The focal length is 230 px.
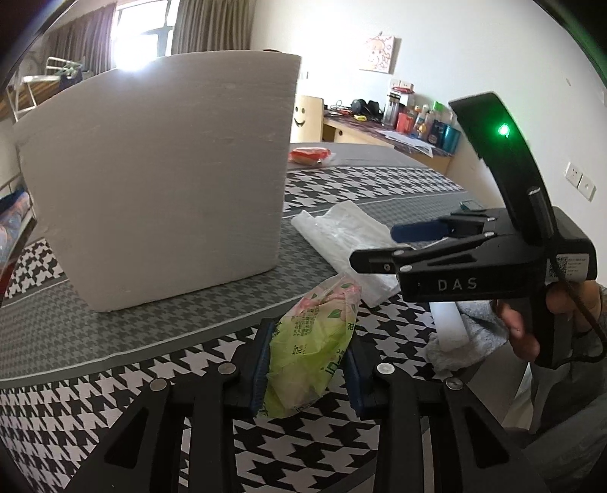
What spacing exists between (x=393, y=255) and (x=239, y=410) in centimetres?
11.1

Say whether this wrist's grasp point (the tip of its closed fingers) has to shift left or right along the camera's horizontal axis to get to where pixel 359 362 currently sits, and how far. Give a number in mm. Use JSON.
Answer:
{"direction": "right", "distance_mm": 21}

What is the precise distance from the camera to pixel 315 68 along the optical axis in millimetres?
1554

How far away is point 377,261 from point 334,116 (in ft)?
3.737

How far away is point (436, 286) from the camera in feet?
0.329

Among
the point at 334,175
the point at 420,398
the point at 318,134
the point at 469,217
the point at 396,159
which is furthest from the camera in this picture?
the point at 318,134

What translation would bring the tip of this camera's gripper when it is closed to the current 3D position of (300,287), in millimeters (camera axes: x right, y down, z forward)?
(-3, -17, 54)

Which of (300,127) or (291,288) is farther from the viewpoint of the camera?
(300,127)

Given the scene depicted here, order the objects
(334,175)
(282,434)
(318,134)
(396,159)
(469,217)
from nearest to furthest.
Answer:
(282,434) → (469,217) → (334,175) → (396,159) → (318,134)

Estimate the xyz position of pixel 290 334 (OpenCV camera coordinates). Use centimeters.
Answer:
(-0.7, 3.1, 10.1)

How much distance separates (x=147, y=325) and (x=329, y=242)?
0.169 metres

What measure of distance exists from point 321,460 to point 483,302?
0.155 meters

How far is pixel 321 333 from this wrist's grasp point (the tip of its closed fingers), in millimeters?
35

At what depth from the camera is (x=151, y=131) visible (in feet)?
0.265

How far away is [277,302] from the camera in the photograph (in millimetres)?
171

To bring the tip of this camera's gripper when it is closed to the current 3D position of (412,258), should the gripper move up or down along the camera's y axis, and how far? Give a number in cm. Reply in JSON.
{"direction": "up", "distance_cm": 3.8}

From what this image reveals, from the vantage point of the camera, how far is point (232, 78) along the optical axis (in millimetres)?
82

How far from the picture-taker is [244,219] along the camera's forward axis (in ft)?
0.477

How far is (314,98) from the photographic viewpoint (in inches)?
35.78

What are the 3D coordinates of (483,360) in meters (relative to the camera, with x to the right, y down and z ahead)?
(0.153, 0.083, 0.145)

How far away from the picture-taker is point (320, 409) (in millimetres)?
118

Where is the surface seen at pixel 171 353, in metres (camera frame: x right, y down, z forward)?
(-0.088, 0.059, 0.128)

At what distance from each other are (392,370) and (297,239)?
0.561ft

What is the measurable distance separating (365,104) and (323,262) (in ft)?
4.518

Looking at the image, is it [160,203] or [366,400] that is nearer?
[366,400]

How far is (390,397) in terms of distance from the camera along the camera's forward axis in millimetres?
62

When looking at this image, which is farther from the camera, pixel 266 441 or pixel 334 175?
pixel 334 175
